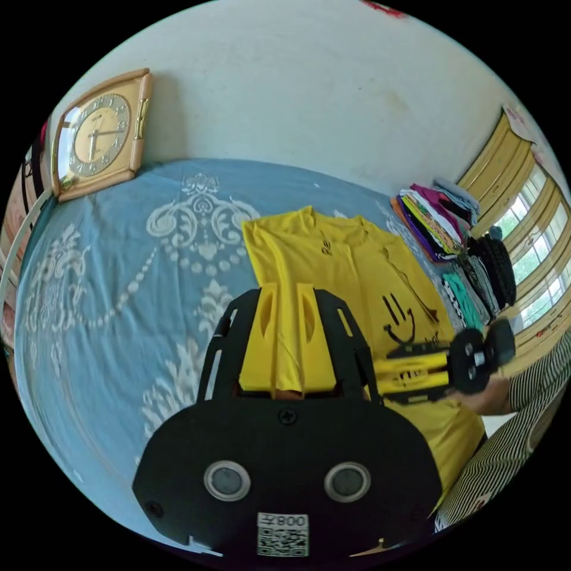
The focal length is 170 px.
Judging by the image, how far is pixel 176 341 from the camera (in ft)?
0.79

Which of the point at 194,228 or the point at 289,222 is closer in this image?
the point at 194,228

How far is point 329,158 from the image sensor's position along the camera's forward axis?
71.8 cm

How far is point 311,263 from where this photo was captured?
412 millimetres

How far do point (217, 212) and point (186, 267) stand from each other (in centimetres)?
19.5

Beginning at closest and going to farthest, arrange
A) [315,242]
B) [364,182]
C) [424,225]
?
[315,242] → [424,225] → [364,182]

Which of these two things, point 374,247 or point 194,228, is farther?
point 374,247

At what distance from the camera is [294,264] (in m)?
0.39

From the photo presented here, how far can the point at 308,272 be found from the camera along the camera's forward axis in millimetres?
392

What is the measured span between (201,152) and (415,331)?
1.06m

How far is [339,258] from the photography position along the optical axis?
45.8cm

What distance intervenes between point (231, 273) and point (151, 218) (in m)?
0.29

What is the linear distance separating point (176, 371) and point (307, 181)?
80.0 cm

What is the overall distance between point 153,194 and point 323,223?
1.834 feet

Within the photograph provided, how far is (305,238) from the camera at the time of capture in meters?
0.45

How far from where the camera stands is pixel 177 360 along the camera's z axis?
227 mm

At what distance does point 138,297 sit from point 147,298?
22 mm

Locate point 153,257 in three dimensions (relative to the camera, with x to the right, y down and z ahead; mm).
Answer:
(-293, -70, 293)

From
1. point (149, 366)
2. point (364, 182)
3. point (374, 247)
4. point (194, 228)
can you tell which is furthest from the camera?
point (364, 182)

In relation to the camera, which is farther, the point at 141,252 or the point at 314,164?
the point at 314,164

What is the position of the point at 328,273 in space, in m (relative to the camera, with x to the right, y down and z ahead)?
(0.105, -0.039, 0.415)

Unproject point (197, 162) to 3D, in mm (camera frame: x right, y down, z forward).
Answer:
(-370, -519, 510)

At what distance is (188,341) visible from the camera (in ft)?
0.82
